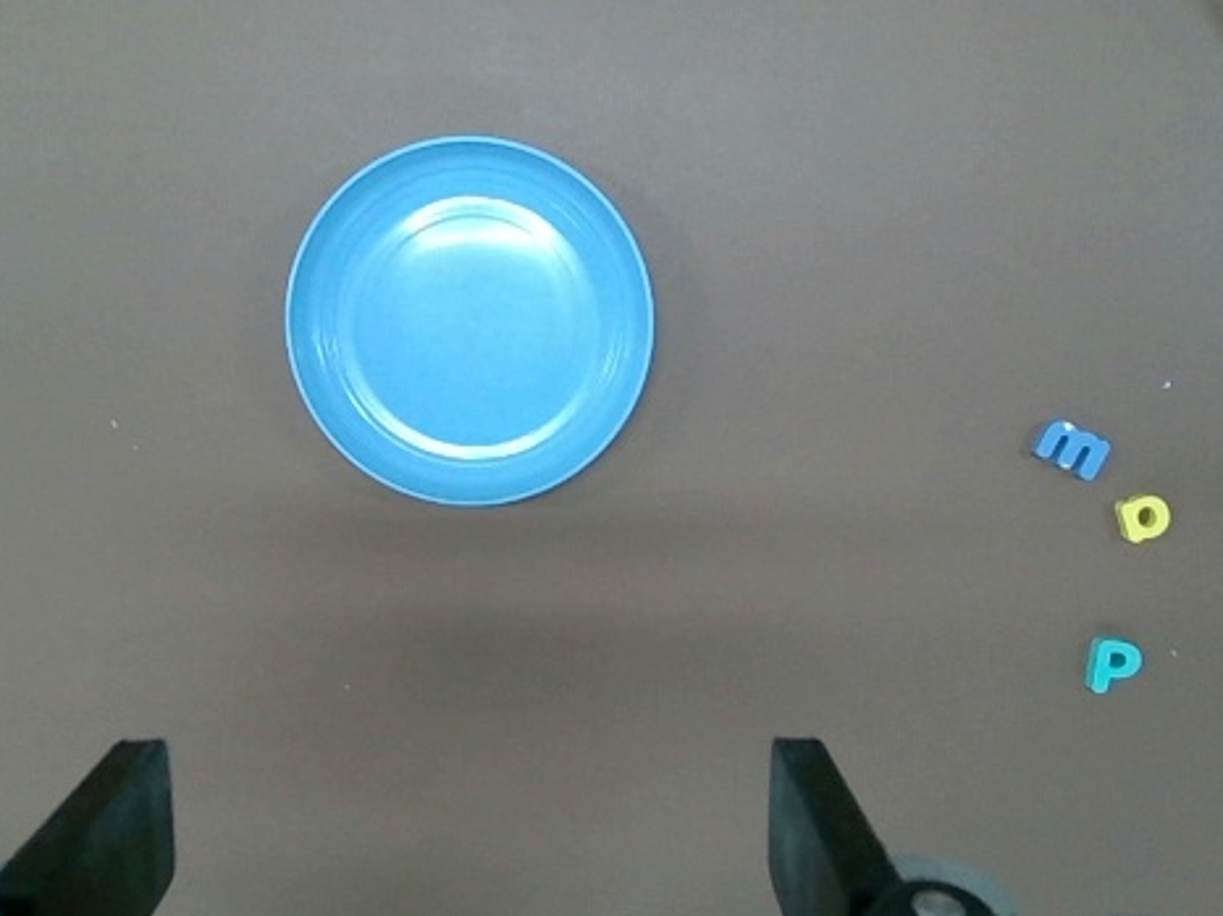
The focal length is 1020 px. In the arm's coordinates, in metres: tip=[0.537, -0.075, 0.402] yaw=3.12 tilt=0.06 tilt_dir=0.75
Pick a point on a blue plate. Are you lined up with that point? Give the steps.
Blue plate: at (468, 300)
Going straight down, the gripper lands at: (549, 399)
Offset right in the image ~ -0.044 m
Offset up in the image ~ 0.055 m
Image right, in the arm's axes = (cos(yaw), sin(yaw)) = (cos(3.12), sin(3.12)) = (-1.000, 0.022)
Image up, in the arm's axes = (-sin(yaw), cos(yaw)) = (-0.022, -1.000)
Move = offset right * image right + offset up * image up = -0.044 * (-1.000, 0.022) + 0.055 * (-0.022, -1.000) = (0.043, -0.056) m
New position = tip + move = (0.537, -0.075) + (0.043, -0.056) = (0.580, -0.131) m
Length of the move = sqrt(0.043**2 + (-0.056)**2) = 0.071 m
Lined up (within 0.02 m)? 0.071 >= 0.02, so no
